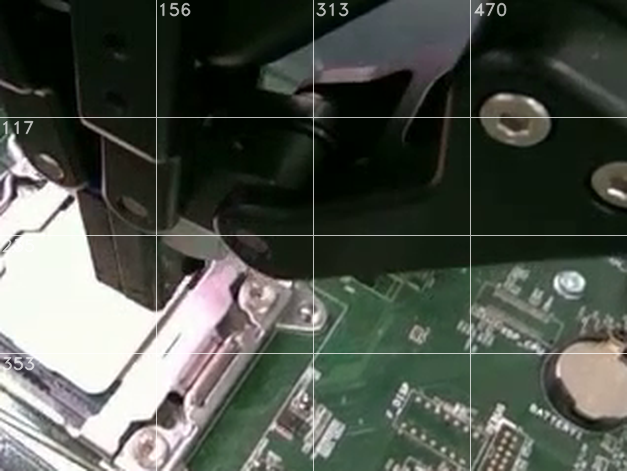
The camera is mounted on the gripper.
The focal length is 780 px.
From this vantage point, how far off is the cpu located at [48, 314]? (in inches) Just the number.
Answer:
7.3
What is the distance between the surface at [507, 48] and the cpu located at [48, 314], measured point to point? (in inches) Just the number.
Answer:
5.6
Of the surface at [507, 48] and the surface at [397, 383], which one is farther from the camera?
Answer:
surface at [397, 383]
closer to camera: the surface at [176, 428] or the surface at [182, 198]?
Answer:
surface at [182, 198]
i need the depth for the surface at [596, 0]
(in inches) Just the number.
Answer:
3.0
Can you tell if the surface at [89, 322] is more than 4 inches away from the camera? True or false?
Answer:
true
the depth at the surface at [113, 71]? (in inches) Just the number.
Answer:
3.4
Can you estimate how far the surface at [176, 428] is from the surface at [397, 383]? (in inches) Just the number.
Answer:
2.2
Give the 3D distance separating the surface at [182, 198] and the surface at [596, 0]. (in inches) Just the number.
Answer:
2.5
